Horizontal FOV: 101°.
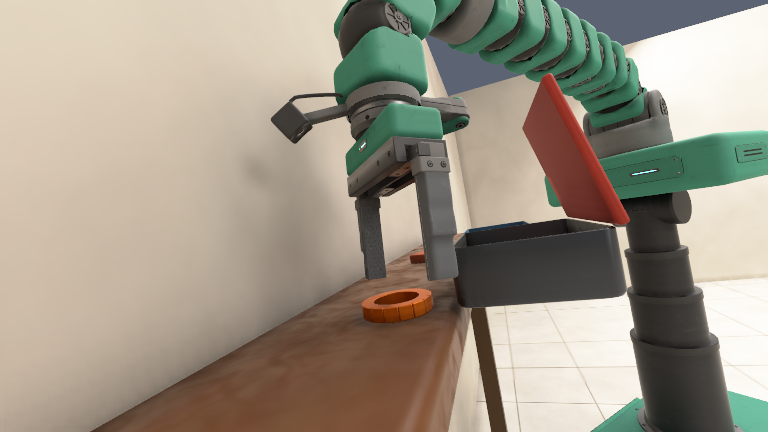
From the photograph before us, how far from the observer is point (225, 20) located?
30.6 centimetres

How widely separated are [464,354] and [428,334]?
126.0cm

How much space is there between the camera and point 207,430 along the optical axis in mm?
144

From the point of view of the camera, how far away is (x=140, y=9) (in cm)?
22.5

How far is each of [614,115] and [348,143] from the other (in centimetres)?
64.2

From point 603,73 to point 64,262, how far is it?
2.636ft

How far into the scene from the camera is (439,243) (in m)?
0.215

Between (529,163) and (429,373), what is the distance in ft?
9.752

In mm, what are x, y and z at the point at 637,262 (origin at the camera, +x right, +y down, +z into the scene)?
(619, 114, 772)

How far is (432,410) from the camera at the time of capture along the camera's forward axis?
0.471 feet

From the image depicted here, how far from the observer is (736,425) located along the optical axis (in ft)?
2.466

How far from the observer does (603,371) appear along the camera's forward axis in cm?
148.8

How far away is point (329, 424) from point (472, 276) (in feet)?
0.508

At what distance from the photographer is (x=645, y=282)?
30.00 inches

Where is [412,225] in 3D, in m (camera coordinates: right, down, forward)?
(0.078, 0.026, 0.863)

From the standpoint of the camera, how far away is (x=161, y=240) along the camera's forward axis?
8.34 inches

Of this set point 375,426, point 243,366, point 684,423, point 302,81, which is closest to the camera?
point 375,426

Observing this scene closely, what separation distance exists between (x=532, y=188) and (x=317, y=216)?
2.782 m

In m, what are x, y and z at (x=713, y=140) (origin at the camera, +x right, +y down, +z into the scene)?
(0.609, -0.139, 0.584)

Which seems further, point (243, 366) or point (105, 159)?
point (243, 366)

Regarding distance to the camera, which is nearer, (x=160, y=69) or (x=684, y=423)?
(x=160, y=69)

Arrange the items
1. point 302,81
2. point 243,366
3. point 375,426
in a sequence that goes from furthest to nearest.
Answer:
point 302,81, point 243,366, point 375,426

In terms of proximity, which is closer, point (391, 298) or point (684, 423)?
point (391, 298)
